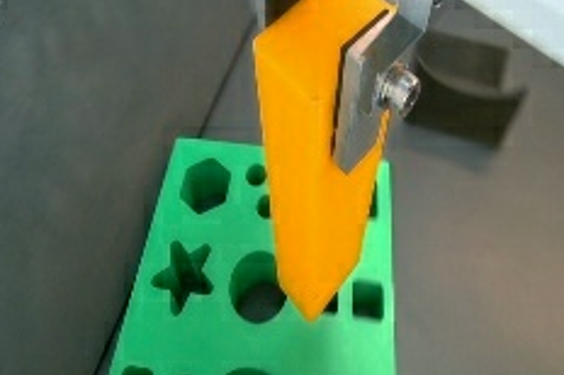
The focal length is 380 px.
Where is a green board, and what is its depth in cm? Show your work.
Position in the image: (212, 368)
Edge pixels: (133, 298), (391, 333)
Apparent size = √((391 - 133)² + (333 - 298)²) = 260 px
Physical size ≈ 22.5 cm
Distance from the camera = focal length · physical size / apparent size = 380 · 22.5 / 260 = 32.9 cm
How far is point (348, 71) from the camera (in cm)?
11.6
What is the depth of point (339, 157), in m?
0.139
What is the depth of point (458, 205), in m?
0.434
